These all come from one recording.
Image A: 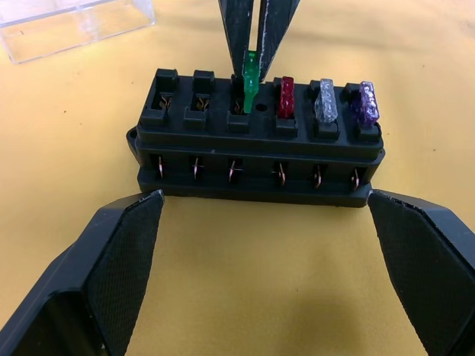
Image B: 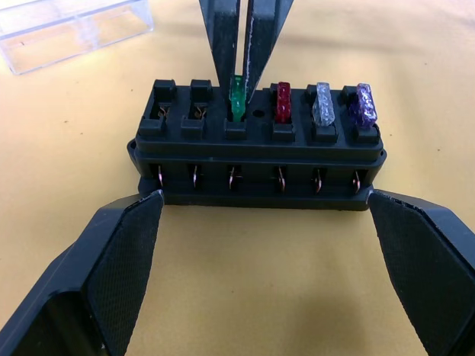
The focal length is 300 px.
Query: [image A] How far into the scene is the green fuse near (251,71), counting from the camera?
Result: roughly 0.104 m
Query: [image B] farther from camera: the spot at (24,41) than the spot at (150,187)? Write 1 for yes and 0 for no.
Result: 1
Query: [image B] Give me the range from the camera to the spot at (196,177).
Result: roughly 0.116 m
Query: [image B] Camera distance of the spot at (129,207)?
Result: roughly 0.077 m
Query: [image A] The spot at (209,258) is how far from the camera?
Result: roughly 0.107 m
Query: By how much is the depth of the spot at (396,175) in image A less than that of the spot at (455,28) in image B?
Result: 0.086 m
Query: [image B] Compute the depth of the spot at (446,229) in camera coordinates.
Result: roughly 0.066 m
